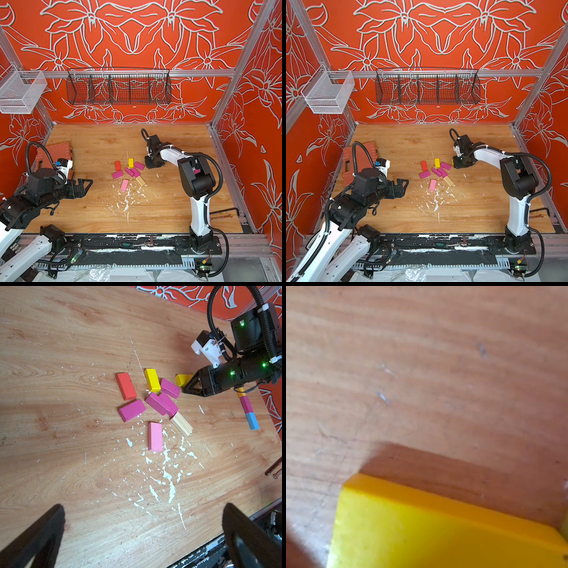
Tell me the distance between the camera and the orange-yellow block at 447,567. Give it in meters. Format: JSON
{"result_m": 0.076}
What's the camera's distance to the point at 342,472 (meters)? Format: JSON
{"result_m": 0.092}
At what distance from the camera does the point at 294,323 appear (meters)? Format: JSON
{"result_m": 0.092}
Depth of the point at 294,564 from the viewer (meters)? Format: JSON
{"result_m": 0.094}
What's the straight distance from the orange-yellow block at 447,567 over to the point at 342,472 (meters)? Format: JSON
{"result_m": 0.042}
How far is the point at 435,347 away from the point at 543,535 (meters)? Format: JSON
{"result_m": 0.056}
